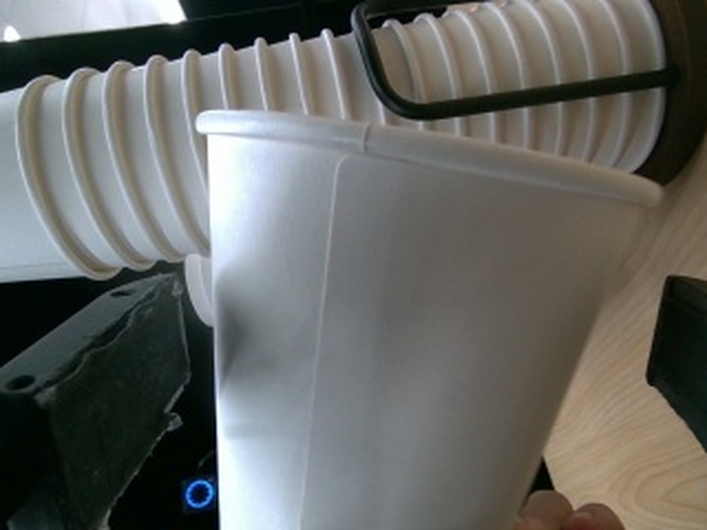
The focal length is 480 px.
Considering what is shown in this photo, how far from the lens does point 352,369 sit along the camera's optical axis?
0.245ft

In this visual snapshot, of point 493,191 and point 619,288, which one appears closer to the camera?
point 493,191

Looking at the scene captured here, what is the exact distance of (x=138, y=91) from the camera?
18.1 centimetres

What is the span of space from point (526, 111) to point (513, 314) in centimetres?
14.0

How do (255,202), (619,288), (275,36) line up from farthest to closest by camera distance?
(275,36) → (619,288) → (255,202)

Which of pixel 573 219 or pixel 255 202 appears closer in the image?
pixel 573 219

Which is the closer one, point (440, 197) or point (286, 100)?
point (440, 197)

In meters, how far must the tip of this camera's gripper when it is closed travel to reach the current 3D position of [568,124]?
0.119

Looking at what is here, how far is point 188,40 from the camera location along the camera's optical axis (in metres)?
1.255

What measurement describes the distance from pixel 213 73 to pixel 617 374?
285 mm

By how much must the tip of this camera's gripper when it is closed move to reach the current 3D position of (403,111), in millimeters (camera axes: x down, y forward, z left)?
(-61, 57, -3)

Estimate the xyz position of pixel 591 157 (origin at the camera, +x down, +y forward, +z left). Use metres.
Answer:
(-0.045, 0.197, -0.100)

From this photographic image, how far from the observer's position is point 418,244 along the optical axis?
0.060 meters

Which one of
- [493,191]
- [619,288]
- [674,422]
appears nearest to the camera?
[493,191]

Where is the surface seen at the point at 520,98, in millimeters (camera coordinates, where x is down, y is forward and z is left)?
(-61, 171, -61)

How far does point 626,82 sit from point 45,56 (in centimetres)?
137.6

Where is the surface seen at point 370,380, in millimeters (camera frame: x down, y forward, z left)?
(18, 75, -3)

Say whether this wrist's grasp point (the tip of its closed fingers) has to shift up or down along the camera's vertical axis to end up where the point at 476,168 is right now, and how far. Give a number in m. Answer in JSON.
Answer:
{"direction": "up", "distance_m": 0.018}

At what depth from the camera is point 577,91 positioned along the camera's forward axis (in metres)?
0.173

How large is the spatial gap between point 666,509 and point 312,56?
1.015 ft

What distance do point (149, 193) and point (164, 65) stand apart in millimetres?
53

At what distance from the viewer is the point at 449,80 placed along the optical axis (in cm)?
17.9

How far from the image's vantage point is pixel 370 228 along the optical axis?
6.1 centimetres

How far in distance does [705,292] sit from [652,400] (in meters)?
0.236

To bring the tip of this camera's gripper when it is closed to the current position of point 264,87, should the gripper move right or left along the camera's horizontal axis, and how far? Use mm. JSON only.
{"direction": "left", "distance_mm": 47}

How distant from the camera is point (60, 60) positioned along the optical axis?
118.4 cm

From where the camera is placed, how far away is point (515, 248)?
0.060m
